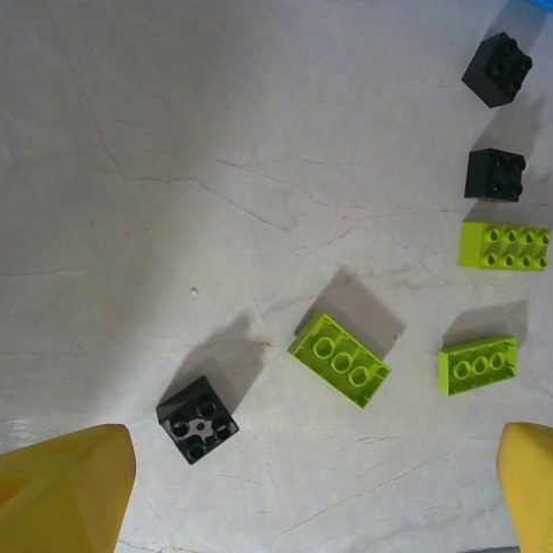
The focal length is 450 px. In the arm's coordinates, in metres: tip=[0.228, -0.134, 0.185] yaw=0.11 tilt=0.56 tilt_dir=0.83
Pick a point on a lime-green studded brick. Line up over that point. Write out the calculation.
Lime-green studded brick: pixel (324, 346)
Spot straight below the gripper: (180, 316)
Offset right in the picture ≈ 0.082 m
Offset up in the picture ≈ -0.023 m
Picture right, in the arm's axes = (cos(yaw), sin(yaw)) = (cos(0.11), sin(0.11)) = (0.994, 0.110)
Picture up, in the arm's axes = (-sin(yaw), cos(yaw)) = (-0.110, 0.994)
Move = offset right × picture right + offset up × picture up = 0.082 × (0.994, 0.110) + (-0.023) × (-0.110, 0.994) = (0.084, -0.014) m
Target = tip + move = (0.228, -0.134) + (0.084, -0.014) = (0.312, -0.148) m
Length of the move = √(0.084² + (-0.014)²) = 0.085 m
Lined up to begin with (within 0.02 m)? 0.085 ≥ 0.02, so no
